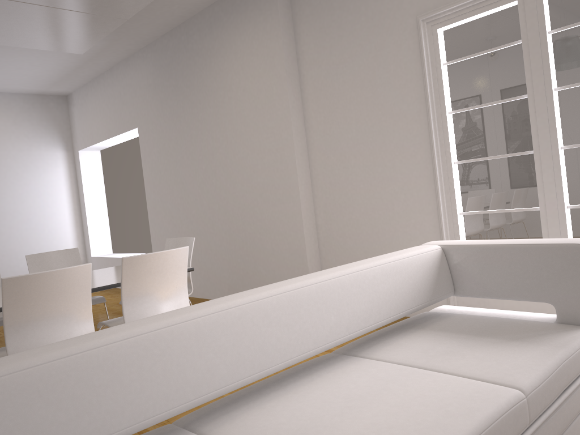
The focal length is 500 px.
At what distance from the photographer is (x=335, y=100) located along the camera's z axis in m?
4.84

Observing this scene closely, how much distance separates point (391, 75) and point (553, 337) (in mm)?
2930

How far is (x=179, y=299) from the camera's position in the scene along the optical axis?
339 centimetres

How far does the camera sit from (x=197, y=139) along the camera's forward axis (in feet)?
20.6

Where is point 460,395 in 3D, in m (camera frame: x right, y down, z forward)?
(0.51, 0.56, 1.50)

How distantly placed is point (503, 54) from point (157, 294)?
2.99 meters

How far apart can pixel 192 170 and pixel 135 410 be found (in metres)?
5.28

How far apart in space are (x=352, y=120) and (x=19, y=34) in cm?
386

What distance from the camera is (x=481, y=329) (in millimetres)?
2127

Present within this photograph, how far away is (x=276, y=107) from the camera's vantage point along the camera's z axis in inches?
204

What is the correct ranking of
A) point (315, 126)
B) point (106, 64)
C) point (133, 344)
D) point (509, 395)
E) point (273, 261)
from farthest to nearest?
point (106, 64)
point (273, 261)
point (315, 126)
point (509, 395)
point (133, 344)

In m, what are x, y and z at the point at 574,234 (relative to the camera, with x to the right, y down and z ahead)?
(1.96, 0.19, 3.47)

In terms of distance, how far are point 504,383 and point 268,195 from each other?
13.1 ft

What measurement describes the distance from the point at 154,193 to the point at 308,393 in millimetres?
5969

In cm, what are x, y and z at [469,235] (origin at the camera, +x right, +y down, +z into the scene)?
(144, 23, 402)

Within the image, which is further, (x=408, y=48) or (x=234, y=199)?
(x=234, y=199)

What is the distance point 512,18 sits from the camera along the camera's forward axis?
3623 millimetres

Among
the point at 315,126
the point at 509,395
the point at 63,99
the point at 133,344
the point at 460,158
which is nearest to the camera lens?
the point at 133,344

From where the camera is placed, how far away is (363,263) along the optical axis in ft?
7.05

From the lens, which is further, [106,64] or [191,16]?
[106,64]

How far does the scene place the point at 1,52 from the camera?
6.59 m

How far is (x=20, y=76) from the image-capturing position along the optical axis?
7.70 meters
